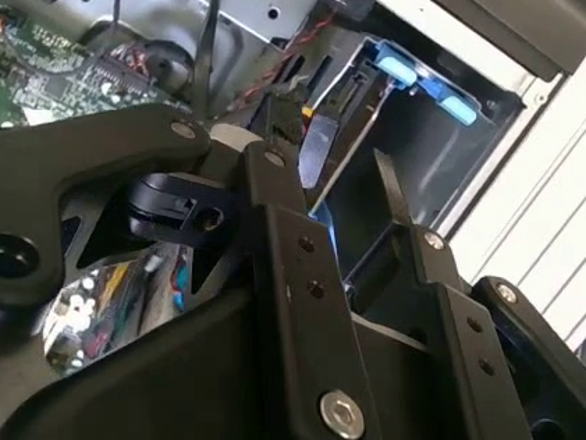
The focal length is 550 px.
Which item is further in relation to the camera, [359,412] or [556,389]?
[556,389]

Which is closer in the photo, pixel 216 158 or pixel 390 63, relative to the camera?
pixel 216 158

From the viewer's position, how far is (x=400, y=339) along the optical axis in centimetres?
9.5

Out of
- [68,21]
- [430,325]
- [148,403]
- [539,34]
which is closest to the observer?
[148,403]

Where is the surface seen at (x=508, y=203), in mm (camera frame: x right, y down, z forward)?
(166, -12, 420)

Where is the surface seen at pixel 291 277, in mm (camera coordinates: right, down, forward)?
(0, 8, 83)

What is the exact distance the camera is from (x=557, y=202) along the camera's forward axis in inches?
16.72

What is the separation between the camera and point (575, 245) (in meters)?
0.444

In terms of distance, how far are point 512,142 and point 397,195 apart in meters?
0.104

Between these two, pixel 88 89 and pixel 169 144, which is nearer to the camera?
pixel 169 144

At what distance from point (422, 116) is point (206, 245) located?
0.680 feet

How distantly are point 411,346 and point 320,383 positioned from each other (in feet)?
0.099

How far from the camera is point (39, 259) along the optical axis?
67 mm

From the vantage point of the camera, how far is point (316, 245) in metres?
0.093

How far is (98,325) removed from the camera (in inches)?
11.89

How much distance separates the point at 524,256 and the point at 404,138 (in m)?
0.207

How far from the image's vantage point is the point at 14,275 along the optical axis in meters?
0.067

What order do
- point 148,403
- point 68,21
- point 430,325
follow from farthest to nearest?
point 68,21 → point 430,325 → point 148,403

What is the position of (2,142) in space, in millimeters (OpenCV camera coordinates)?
(-42, -11, 80)

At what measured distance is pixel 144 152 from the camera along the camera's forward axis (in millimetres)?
96

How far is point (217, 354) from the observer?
0.245 feet

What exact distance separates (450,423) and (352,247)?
61 mm

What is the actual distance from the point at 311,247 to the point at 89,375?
1.60 inches
